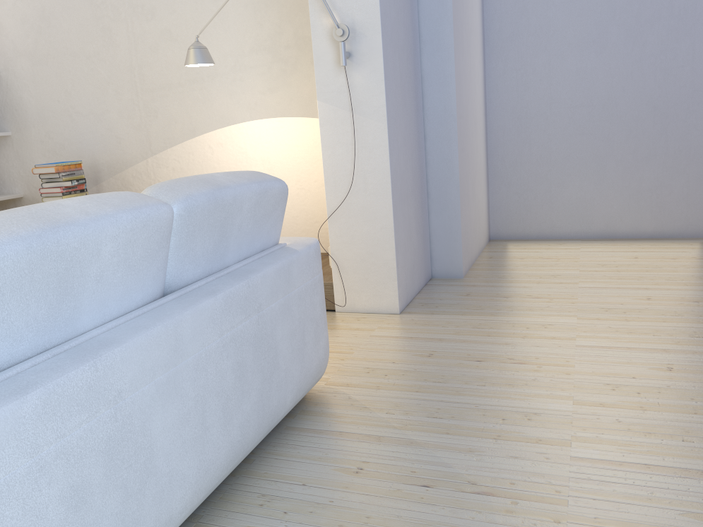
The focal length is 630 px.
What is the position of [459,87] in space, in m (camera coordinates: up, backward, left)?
(1.02, -3.64, -0.63)

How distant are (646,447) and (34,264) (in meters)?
1.65

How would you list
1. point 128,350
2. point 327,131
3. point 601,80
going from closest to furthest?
point 128,350
point 327,131
point 601,80

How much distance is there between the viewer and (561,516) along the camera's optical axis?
1.53 meters

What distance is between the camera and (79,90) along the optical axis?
173 inches

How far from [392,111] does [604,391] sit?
1624 mm

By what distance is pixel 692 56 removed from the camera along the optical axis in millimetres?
4106

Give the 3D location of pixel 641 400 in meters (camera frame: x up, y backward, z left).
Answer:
(-0.45, -2.08, -0.96)

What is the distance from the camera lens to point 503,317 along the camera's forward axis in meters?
3.01

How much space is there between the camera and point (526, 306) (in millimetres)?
3143

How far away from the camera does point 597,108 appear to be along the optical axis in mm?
4373

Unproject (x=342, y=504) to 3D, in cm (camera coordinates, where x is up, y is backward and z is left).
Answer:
(-63, -165, 2)

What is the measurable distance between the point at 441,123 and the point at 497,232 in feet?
4.80

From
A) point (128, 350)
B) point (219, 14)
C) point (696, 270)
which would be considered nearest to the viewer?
point (128, 350)

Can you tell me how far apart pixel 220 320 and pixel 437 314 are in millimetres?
1707

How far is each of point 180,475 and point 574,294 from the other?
2421 millimetres

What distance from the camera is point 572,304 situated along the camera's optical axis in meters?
3.12

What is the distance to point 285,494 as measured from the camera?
1707 millimetres

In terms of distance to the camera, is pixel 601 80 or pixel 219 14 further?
pixel 601 80

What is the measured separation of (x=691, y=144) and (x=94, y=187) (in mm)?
4181

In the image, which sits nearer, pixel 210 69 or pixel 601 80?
pixel 210 69

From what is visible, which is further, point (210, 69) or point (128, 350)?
point (210, 69)

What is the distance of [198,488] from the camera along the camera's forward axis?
1.54 meters
